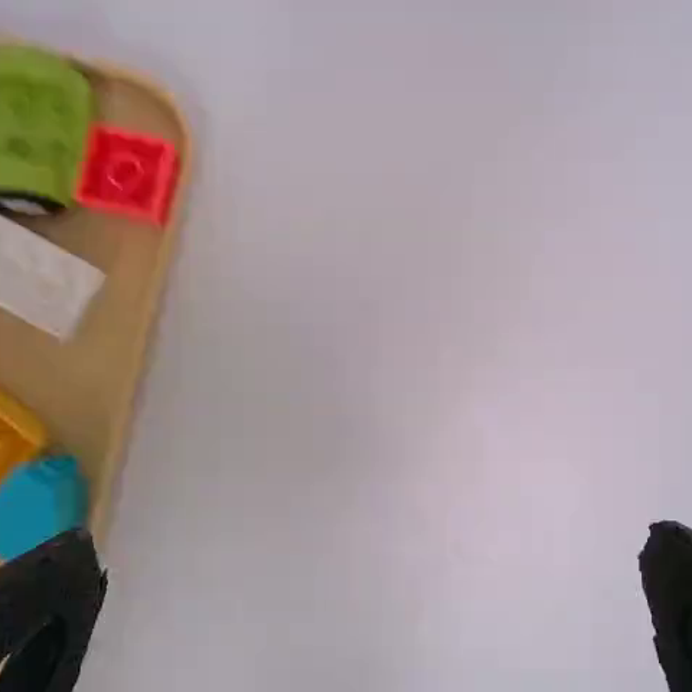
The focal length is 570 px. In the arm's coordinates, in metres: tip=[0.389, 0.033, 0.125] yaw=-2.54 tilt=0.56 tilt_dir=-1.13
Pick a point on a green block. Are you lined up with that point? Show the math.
Green block: at (25, 123)
Where the gripper would land: (337, 463)
Offset right in the image ≈ -0.124 m
Offset up in the image ≈ 0.136 m
Image right, in the arm's axes = (cos(yaw), sin(yaw)) = (cos(-2.54), sin(-2.54)) = (-0.824, -0.566)
Image up, in the arm's axes = (-sin(yaw), cos(yaw)) = (0.566, -0.824)
Move = offset right * image right + offset up * image up = -0.124 * (-0.824, -0.566) + 0.136 * (0.566, -0.824) = (0.179, -0.042) m
Target = tip + move = (0.389, 0.033) + (0.179, -0.042) = (0.568, -0.009) m
Distance to move = sqrt(0.179^2 + (-0.042)^2) = 0.184 m
Lined up (within 0.02 m)? 0.184 >= 0.02, so no
